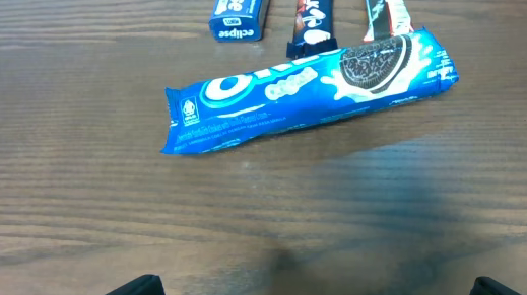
estimated width of the Oreo packet at x=343, y=83: 1.6 in
depth reading for the Oreo packet at x=343, y=83: 7.6 in
the Oreo packet at x=343, y=83 measured length: 6.7 in
